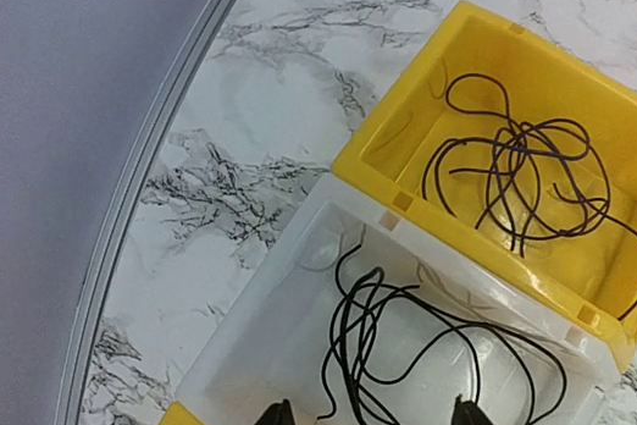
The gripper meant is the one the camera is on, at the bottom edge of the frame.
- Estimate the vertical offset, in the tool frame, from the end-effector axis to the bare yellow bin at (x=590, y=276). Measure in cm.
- Down 4.4cm.
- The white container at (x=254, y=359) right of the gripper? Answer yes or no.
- No.
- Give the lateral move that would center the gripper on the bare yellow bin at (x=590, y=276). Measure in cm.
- Right 13.3cm.
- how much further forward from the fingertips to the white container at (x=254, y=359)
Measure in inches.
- 2.6in.
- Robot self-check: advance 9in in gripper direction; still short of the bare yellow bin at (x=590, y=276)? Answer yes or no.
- No.
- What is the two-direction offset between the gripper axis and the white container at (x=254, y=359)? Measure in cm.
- Left 5.3cm, down 4.6cm.
